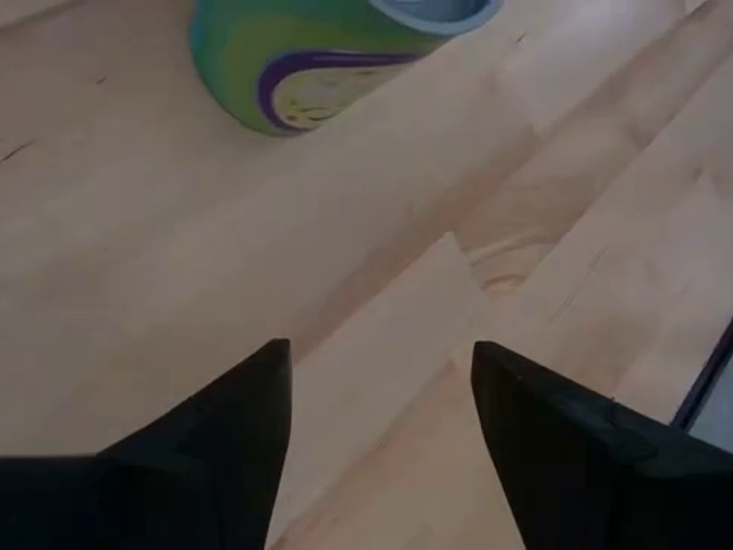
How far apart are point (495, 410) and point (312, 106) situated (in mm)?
106

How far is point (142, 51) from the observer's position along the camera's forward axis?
0.16 meters

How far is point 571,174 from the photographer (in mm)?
272

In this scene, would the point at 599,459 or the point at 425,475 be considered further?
the point at 425,475

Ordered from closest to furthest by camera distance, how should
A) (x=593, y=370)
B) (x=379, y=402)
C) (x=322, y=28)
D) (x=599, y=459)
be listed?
(x=599, y=459), (x=322, y=28), (x=379, y=402), (x=593, y=370)

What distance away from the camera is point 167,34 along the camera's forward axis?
16.1cm

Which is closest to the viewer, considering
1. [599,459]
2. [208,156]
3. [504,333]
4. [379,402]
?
[599,459]

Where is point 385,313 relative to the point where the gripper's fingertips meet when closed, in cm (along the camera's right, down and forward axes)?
(0.3, -0.4, 9.4)

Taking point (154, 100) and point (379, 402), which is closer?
point (154, 100)

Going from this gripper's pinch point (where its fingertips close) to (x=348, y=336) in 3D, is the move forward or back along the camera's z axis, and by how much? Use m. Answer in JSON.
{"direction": "forward", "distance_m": 0.084}

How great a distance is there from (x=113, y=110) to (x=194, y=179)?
0.03 metres

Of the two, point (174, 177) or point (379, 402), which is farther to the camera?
point (379, 402)

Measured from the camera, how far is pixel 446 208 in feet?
0.73

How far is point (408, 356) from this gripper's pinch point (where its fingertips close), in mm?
101

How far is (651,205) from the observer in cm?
31.2

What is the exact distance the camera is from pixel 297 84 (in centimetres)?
14.1

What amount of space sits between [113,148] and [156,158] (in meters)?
0.01

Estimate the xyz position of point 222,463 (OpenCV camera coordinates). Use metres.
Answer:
(-0.018, 0.023, 0.060)

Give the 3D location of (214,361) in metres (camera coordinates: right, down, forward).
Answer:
(-0.052, 0.029, 0.166)

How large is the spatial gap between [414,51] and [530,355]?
0.17 metres

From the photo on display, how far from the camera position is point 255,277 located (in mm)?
174

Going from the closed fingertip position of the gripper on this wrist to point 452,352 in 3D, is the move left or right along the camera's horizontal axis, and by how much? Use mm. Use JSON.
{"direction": "right", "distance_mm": 33}

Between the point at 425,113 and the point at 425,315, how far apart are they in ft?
0.29

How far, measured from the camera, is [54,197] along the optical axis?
0.14 metres

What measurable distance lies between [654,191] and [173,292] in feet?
0.96

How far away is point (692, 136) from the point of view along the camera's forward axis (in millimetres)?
343

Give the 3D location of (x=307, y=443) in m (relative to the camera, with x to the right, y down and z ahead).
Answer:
(-0.022, 0.063, 0.183)
